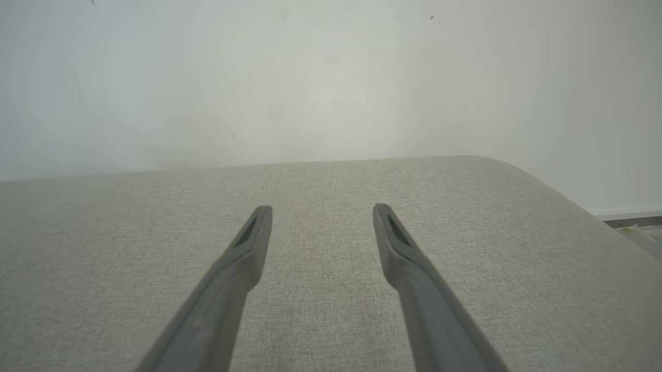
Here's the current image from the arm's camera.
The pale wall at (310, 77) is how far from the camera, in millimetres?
Approx. 456 millimetres.
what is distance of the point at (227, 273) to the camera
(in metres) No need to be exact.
Approx. 0.07 metres.
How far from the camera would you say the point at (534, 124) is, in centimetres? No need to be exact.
Approx. 52 centimetres.
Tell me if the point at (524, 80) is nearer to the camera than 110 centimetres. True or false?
True.
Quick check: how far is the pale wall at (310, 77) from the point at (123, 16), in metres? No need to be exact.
Approx. 0.32 metres.
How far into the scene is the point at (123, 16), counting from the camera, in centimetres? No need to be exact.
Approx. 39 centimetres.
